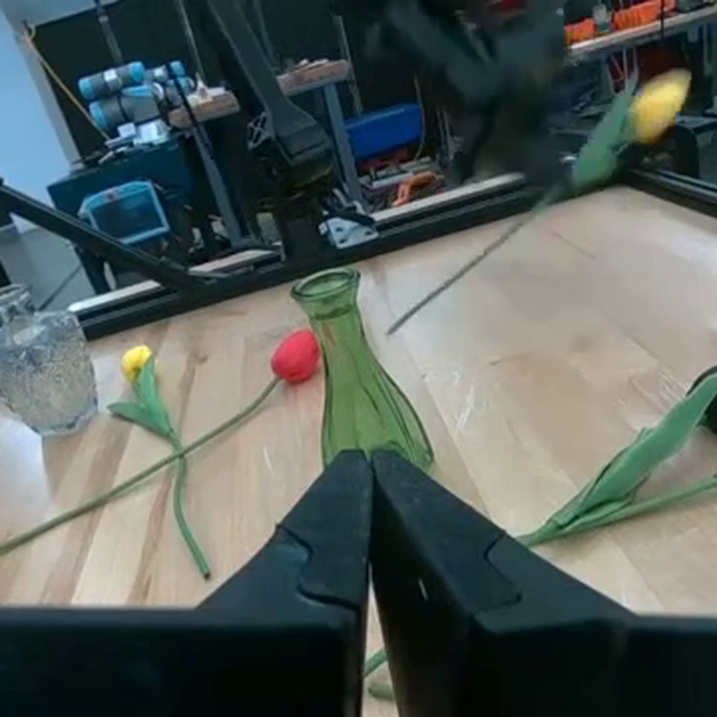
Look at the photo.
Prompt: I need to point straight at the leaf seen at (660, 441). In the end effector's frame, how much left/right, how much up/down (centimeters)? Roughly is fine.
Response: 15 to the right and 9 down

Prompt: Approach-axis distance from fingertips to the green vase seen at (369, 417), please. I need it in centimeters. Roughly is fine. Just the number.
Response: 21

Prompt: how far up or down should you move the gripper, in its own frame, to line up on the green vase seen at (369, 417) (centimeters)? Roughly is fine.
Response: 9 down

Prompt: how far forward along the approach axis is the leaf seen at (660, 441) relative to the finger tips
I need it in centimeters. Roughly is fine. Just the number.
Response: 17

